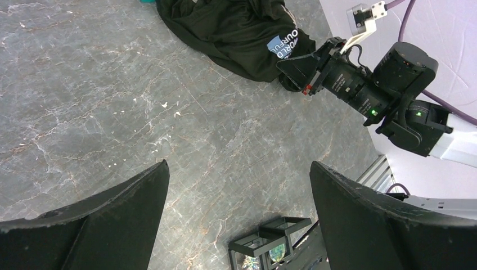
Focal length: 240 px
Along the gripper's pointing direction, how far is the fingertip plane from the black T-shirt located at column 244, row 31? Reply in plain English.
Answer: The black T-shirt lies ahead of the gripper tips, along the gripper axis, by 36.5 centimetres.
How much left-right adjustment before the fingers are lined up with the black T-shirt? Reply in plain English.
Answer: The left/right displacement of the black T-shirt relative to the tool tip is 0.8 centimetres right.
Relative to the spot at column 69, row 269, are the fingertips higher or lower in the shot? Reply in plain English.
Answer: The fingertips are higher in the shot.
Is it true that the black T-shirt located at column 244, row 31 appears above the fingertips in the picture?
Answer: Yes.
